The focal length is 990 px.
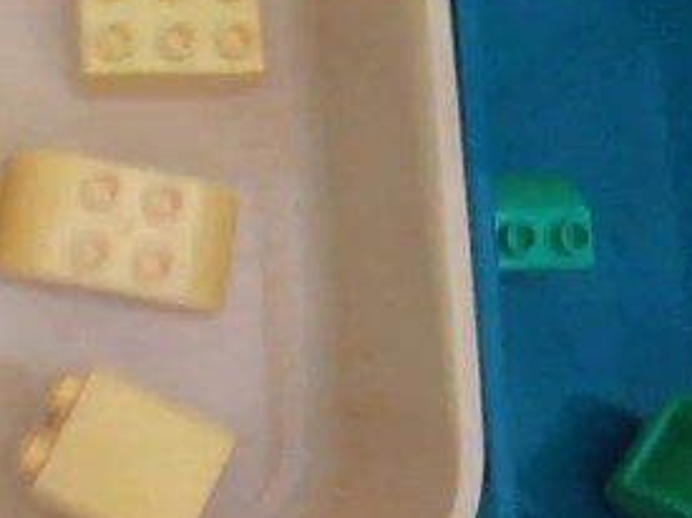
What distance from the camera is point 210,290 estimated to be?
9.88 inches

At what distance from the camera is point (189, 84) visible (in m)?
0.27

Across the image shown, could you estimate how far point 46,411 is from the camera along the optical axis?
248 mm

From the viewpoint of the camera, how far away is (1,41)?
0.848 ft

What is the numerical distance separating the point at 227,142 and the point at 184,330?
5.5 cm

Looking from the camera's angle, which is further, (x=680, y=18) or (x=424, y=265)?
(x=680, y=18)

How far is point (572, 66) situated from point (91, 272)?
16.8cm

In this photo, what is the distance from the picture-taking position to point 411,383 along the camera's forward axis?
23.9 centimetres

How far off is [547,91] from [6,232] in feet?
0.56

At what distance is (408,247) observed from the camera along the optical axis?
240 millimetres

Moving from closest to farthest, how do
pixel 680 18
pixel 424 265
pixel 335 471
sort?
pixel 424 265 < pixel 335 471 < pixel 680 18

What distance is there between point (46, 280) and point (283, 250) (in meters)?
0.07

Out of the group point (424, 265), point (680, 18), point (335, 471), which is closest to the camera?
point (424, 265)

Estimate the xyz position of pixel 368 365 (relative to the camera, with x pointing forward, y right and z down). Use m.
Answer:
(0.257, 0.005, 0.028)

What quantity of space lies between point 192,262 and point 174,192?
0.02 meters

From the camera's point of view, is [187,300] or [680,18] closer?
[187,300]

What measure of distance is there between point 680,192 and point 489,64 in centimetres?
7.4

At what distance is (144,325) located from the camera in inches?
10.33

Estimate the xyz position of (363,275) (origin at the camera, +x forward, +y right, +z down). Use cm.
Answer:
(26.0, 0.4, 0.4)

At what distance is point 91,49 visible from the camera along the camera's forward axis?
247mm

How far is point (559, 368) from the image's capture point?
1.005ft

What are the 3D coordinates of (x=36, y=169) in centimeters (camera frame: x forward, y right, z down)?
(23.8, -7.7, -2.2)

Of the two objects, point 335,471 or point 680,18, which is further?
point 680,18
